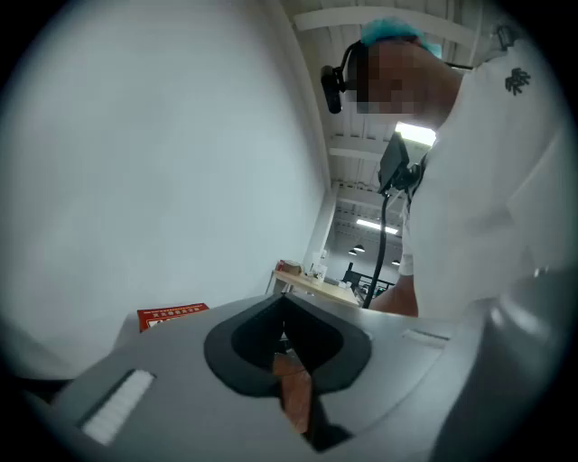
1. Where along the depth axis is the surface at (328,321), counting from the camera, in centimetres? Number only.
6.4
2. Say the depth of the surface at (265,326). Report lengths in centimetres. Number only.
7.8
3. So how far away from us is the surface at (190,328) in this picture, in centimetres? Number only.
5.0
4. How far is the surface at (238,303) from the surface at (190,328), in centimetres? Number only.
3.6
